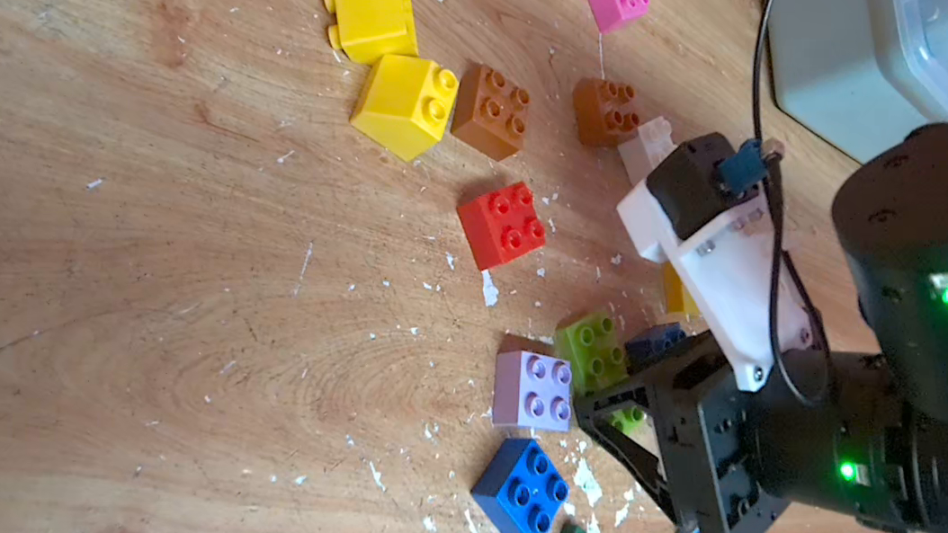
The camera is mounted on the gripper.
- Assess: is the blue brick at pixel [518, 490] too wide for a finger spread of 7cm? Answer yes or no.
- no
- As the camera sees it, how much left or right, up or down, and forward or back does the blue brick at pixel [518, 490] need to travel to get to the lilac brick at pixel [530, 396]? Use centimeters.
- 0.6cm to the right / 3.6cm up / 1.4cm forward
